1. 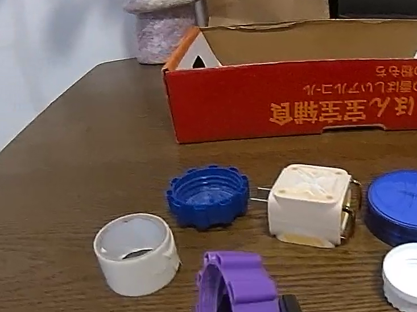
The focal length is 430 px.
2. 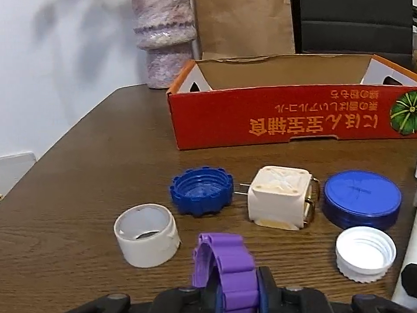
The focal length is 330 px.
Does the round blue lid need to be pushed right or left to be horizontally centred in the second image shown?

Left.

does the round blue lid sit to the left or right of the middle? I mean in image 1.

Right.

